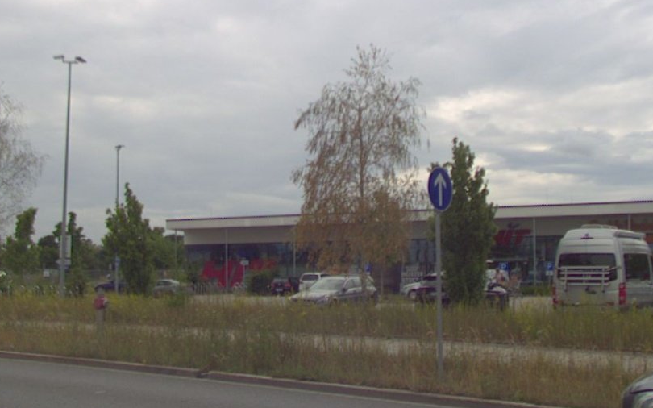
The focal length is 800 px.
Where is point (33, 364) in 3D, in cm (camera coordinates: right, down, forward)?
(-483, 257, 1279)

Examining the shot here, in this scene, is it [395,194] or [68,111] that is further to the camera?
[68,111]

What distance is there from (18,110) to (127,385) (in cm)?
2054

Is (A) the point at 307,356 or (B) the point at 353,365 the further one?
(A) the point at 307,356

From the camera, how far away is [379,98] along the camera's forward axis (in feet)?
63.5

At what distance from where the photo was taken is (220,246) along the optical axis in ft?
243

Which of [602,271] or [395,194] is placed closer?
[395,194]

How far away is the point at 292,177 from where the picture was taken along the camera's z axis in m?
19.8

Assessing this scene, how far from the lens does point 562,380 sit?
995 centimetres

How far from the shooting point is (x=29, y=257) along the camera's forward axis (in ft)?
149

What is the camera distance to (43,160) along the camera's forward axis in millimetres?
27862

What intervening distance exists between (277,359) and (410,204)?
748 cm

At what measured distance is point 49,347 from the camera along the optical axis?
43.9 feet

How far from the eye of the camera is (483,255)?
23928 mm

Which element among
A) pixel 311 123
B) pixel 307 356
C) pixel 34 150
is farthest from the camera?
pixel 34 150

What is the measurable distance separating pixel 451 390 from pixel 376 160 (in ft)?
30.8

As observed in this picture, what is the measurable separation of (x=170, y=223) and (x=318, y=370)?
61735mm

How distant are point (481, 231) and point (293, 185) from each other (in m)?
6.29

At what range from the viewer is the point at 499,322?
16.2 m

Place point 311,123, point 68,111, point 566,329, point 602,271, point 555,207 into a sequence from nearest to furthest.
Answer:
point 566,329 < point 311,123 < point 602,271 < point 68,111 < point 555,207

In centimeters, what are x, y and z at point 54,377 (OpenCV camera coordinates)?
(-398, 246, 1138)

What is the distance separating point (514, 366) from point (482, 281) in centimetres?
1248

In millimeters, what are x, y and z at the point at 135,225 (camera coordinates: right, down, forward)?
(-7242, 771, 30077)
